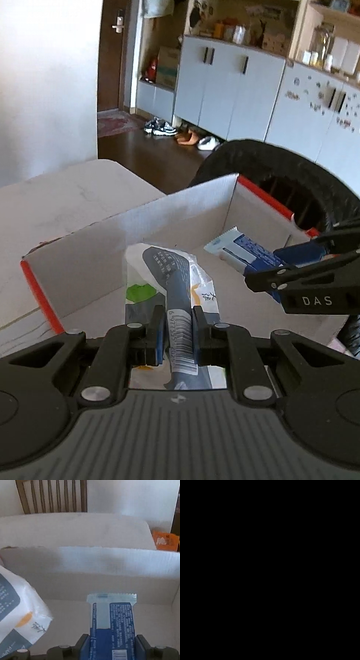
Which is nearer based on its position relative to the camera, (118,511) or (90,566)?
(90,566)

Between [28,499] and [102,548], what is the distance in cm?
111.4

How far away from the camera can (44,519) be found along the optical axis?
54.5 centimetres

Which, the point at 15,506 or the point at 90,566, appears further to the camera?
the point at 15,506

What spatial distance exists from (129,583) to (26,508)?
3.706ft

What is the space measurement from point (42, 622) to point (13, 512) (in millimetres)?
1322

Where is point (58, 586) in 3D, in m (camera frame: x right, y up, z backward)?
(-0.051, -0.025, -0.301)

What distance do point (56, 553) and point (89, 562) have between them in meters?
0.047

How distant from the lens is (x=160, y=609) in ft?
0.957

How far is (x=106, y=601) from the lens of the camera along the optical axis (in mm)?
168

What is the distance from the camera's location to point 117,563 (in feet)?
0.836

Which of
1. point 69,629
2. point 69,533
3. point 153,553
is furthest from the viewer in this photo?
point 69,533

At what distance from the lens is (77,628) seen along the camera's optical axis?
0.283 metres

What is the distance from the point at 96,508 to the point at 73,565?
1037 mm

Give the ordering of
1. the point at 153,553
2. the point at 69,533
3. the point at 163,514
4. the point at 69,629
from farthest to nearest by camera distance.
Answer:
1. the point at 163,514
2. the point at 69,533
3. the point at 69,629
4. the point at 153,553

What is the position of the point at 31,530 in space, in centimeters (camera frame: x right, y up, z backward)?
(-16.2, 11.1, -50.9)

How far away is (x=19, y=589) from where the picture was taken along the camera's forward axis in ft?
0.521

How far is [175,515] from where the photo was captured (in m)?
2.092

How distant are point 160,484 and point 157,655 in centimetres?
118.4

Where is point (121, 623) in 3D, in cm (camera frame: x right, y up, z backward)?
(2.5, -4.3, -14.9)

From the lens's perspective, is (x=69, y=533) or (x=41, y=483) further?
(x=41, y=483)

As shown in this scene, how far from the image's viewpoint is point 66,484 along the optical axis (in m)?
1.099

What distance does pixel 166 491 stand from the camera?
3.529 feet
